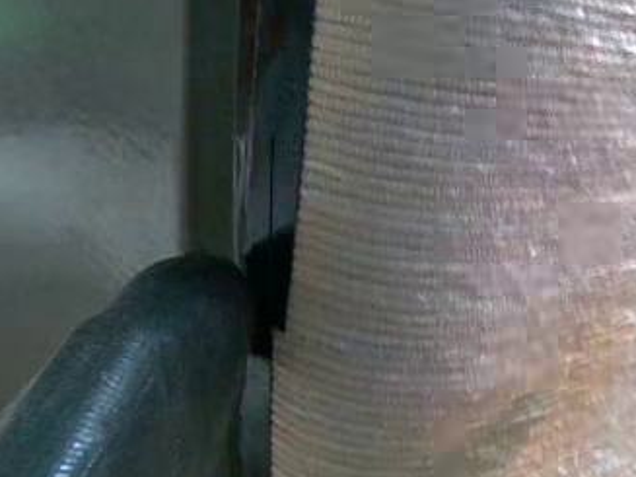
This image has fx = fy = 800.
Out of the point at x=623, y=92 and the point at x=96, y=353, which one is the farther away?
Answer:
the point at x=623, y=92
Out of the point at x=522, y=55 and the point at x=156, y=217, which one is the farther away?
Answer:
the point at x=156, y=217
Quick one: depth of the point at x=403, y=211?
Answer:
3.5 in
So how far away from us is the point at x=407, y=180 in this picture?
Answer:
3.5 in
